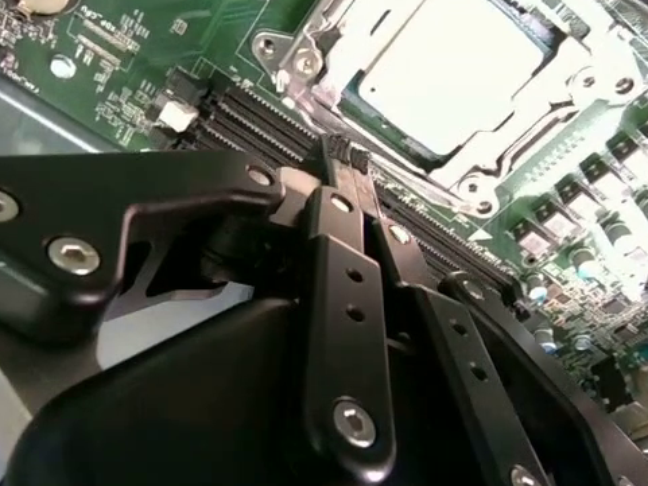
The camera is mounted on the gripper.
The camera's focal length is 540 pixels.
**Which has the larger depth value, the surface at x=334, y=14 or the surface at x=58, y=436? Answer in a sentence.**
In this photo, of the surface at x=334, y=14 and the surface at x=58, y=436, the more distant one is the surface at x=334, y=14.

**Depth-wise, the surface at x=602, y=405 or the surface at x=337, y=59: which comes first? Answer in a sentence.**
Depth-wise, of the surface at x=602, y=405 and the surface at x=337, y=59, the nearer is the surface at x=337, y=59.

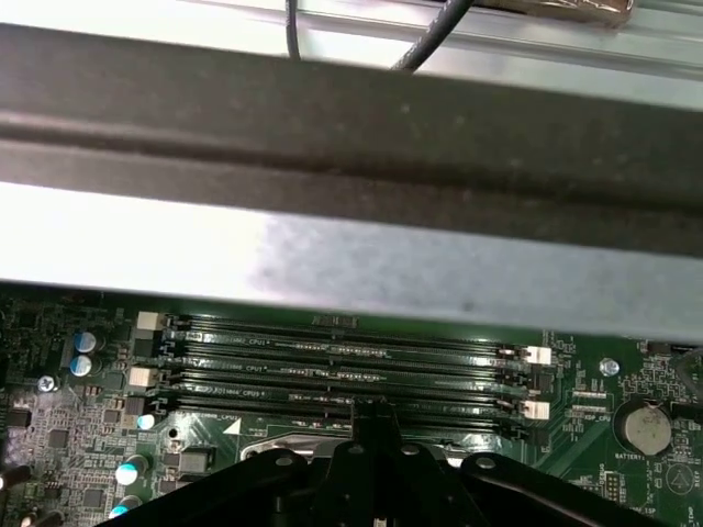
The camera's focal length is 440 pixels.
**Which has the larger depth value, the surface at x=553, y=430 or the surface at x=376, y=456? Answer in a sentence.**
In this photo, of the surface at x=553, y=430 and the surface at x=376, y=456, the more distant one is the surface at x=553, y=430.

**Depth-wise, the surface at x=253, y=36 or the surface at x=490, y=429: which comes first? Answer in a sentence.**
Depth-wise, of the surface at x=253, y=36 and the surface at x=490, y=429, the nearer is the surface at x=490, y=429.

